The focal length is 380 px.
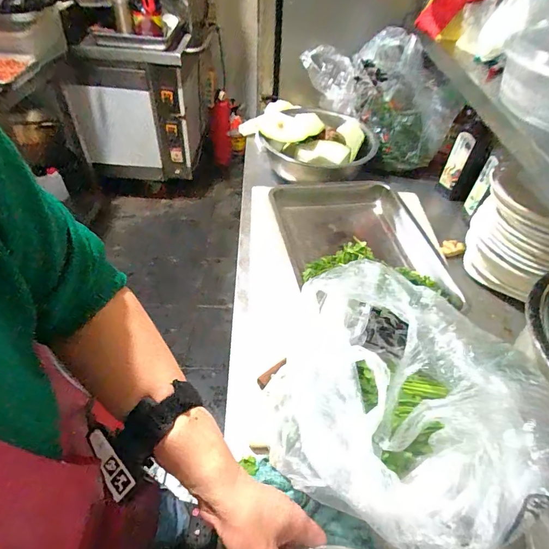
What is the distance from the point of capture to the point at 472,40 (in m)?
0.80

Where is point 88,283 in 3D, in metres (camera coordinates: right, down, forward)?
(-0.154, 0.007, 0.311)

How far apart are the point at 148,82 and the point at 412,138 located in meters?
1.29

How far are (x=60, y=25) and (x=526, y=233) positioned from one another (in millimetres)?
1877

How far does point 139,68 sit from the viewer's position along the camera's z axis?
164.7 cm

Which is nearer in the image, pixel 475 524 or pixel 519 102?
pixel 475 524

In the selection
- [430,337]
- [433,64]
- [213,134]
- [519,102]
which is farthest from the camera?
[213,134]

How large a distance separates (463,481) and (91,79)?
2.02 meters

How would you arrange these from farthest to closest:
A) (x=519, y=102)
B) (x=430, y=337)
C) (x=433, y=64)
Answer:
(x=433, y=64), (x=519, y=102), (x=430, y=337)

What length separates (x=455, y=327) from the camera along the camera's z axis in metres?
0.42

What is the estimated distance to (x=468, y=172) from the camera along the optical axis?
88.6 centimetres

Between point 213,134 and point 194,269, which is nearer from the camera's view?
point 194,269

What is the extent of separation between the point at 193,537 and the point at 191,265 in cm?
114.7

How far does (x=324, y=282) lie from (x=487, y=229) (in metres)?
0.42

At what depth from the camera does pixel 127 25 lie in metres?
1.55

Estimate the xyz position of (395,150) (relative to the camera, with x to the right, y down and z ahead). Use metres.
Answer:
(0.322, -0.329, 1.008)

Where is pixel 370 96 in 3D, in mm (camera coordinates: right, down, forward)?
(242, -446, 955)

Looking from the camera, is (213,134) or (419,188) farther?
(213,134)

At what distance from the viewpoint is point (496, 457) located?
0.32m

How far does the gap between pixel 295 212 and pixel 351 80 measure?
44.6cm

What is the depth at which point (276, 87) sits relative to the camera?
1.20 m

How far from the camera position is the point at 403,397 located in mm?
481

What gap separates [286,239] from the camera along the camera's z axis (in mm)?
756
